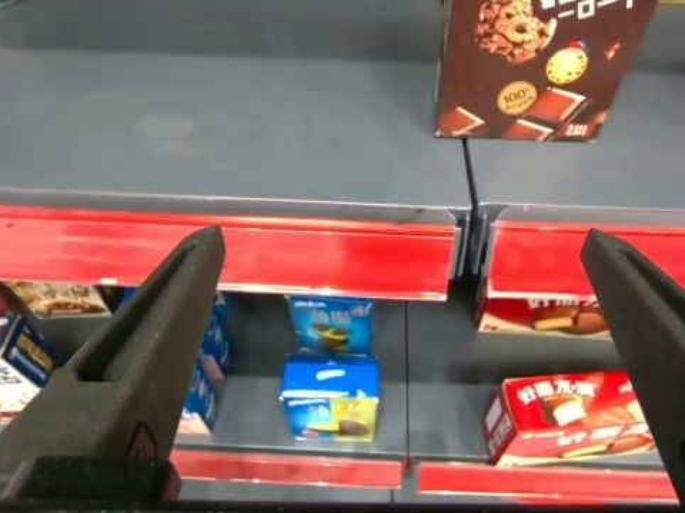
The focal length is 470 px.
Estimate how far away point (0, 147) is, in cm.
25.9
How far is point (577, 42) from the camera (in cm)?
22.0
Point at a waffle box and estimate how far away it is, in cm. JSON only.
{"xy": [538, 54], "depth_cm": 22.6}
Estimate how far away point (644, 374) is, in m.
0.095
